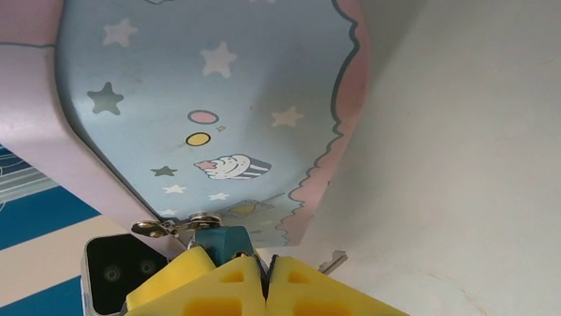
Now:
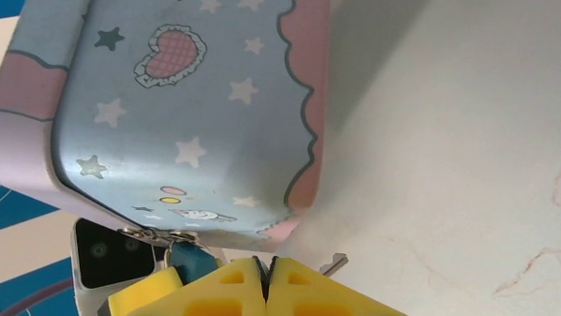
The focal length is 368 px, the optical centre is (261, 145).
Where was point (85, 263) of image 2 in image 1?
moved
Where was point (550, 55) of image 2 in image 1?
out of view
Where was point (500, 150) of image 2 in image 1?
out of view
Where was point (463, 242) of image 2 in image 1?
[531, 285]
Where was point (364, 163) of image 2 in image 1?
[399, 188]
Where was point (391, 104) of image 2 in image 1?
[436, 123]
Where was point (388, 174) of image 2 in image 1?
[429, 202]
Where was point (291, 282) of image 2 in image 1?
on the gripper
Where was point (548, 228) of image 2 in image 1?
out of view
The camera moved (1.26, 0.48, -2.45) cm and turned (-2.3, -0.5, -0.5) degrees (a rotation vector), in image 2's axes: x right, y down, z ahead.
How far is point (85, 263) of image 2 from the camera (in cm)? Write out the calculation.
Match in image 1: it moved, so can't triangulate
Depth ~ 20.6 cm
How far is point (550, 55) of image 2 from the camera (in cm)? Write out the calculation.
Match in image 1: out of view, so can't triangulate
Depth ~ 11.0 cm
